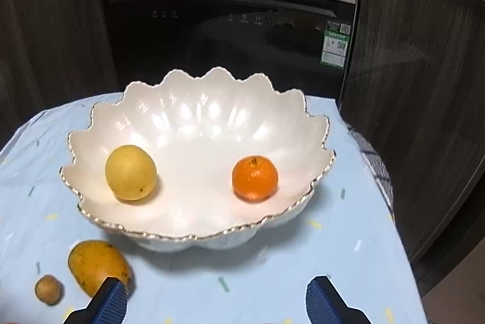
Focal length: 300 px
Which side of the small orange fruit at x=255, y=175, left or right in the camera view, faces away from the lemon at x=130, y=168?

right

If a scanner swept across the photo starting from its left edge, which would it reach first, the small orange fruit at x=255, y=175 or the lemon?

the lemon

